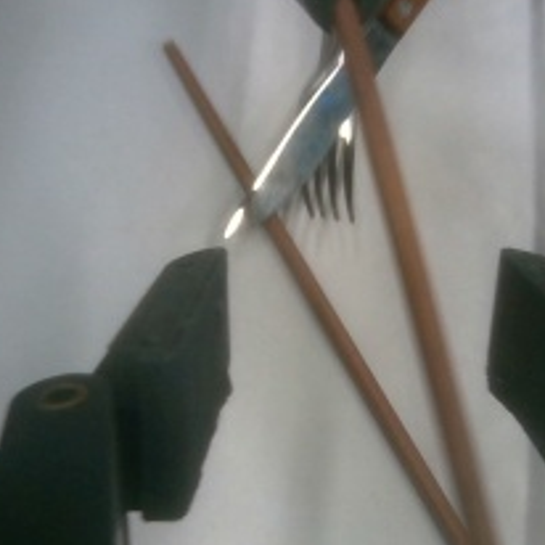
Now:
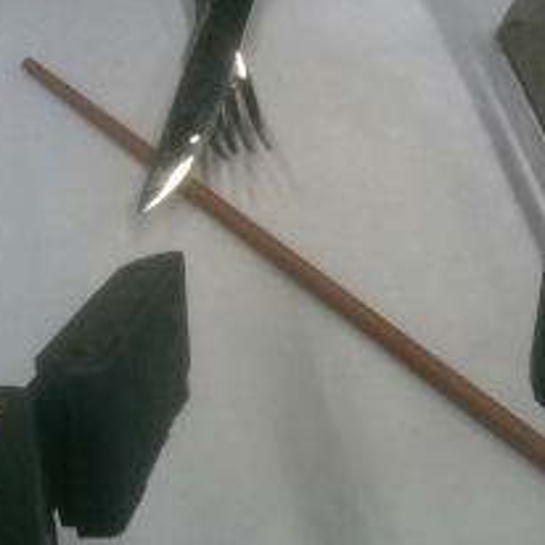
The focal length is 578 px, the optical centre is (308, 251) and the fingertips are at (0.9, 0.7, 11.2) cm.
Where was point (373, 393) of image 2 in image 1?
[350, 449]
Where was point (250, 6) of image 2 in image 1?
[384, 61]
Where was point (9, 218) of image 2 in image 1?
[109, 191]
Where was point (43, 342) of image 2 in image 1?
[114, 330]
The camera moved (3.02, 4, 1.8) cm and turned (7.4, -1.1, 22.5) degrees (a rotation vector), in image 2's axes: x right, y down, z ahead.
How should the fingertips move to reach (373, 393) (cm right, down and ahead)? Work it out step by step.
Same point in image 1: (350, 449)
Lens distortion: small
Without the rotation = (350, 449) rotated by (-7.4, 1.1, -22.5) degrees = (455, 500)
Disparity in y = 500 - 393 = 107 px
Pixels from centre = 500 - 251 = 249 px
Depth = (focal length · move down - pixels from centre · move ahead) / disparity = (578 · 4 - 249 · 1.8) / 107 = (2312 - 448.2) / 107 = 1863.8 / 107 = 17.4 cm
Right of the camera = (x - centre x) · depth / focal length = (373 - 308) · 17.4 / 578 = 2.0 cm
Down from the camera = (y - centre y) · depth / focal length = (393 - 251) · 17.4 / 578 = 4.3 cm
From the fingertips = (right, down, depth) - fingertips = (2.0, 4.3, 17.4) - (0.9, 0.7, 11.2) = (1.1, 3.6, 6.2) cm
Between the fingers? no
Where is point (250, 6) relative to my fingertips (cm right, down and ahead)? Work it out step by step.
Same point in image 1: (384, 61)
Lens distortion: small
Without the rotation = (384, 61) rotated by (-7.4, 1.1, -22.5) degrees = (330, 123)
Disparity in y = 123 - 6 = 117 px
Pixels from centre = 123 - 251 = -128 px
Depth = (focal length · move down - pixels from centre · move ahead) / disparity = (578 · 4 - (-128) · 1.8) / 117 = (2312 - (-230.4)) / 117 = 2542.4 / 117 = 21.7 cm
Right of the camera = (x - centre x) · depth / focal length = (250 - 308) · 21.7 / 578 = -2.2 cm
Down from the camera = (y - centre y) · depth / focal length = (6 - 251) · 21.7 / 578 = -9.2 cm
From the fingertips = (right, down, depth) - fingertips = (-2.2, -9.2, 21.7) - (0.9, 0.7, 11.2) = (-3.1, -9.9, 10.5) cm
Between the fingers? no
